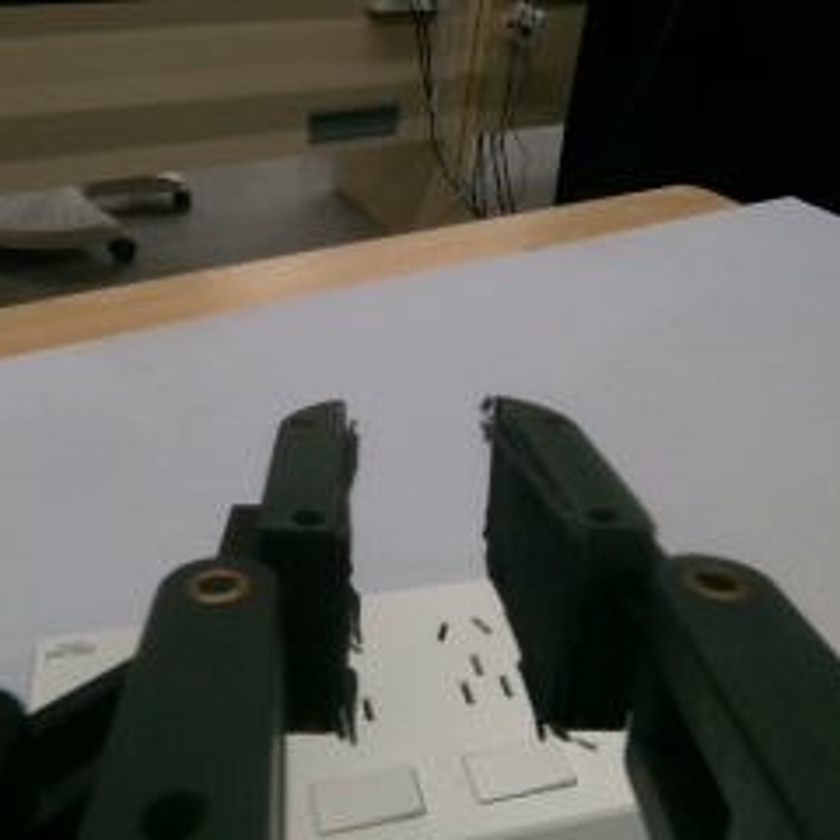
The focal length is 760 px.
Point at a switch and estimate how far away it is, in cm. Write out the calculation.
Location: (516, 771)
Edges: (469, 780), (568, 760)
Size in pixels = √((568 − 469)² + (780 − 760)²) = 101 px
True size ≈ 3.0 cm
Distance from the camera = focal length × true size / size in pixels = 760 × 3.0 / 101 = 22.6 cm
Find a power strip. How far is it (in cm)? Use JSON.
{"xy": [449, 771], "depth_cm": 21.1}
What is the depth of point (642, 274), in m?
0.523
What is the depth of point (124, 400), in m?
0.382
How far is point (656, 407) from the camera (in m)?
0.399
